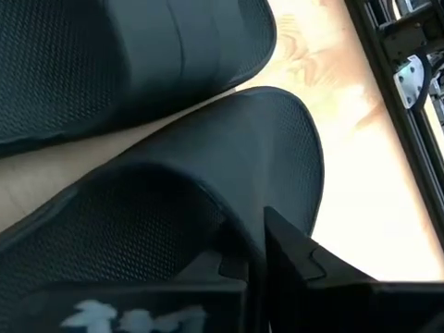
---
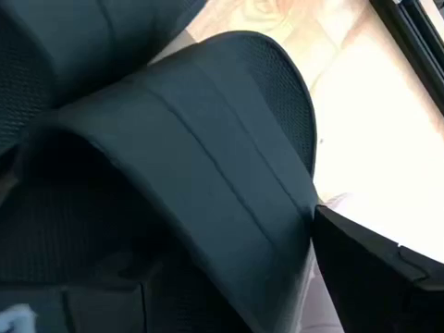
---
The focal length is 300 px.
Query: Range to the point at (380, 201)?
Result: 29 centimeters from the camera.
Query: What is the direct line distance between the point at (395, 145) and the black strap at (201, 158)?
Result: About 32 centimeters, straight-line.
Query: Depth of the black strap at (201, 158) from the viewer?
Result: Roughly 8 centimeters from the viewpoint.
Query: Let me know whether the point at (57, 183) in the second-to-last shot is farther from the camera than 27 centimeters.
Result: Nope.
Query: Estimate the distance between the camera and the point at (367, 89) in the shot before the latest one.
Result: It's 34 centimeters away.
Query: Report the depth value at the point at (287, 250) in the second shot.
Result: Roughly 9 centimeters.
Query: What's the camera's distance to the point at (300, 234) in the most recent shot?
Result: Depth: 10 centimeters.
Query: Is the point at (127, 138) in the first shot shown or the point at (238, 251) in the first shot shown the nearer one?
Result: The point at (238, 251) in the first shot shown is in front.
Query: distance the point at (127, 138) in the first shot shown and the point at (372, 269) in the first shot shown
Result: About 27 centimeters apart.
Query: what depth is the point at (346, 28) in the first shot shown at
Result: Around 33 centimeters.
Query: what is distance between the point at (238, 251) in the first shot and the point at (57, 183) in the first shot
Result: Close to 11 centimeters.
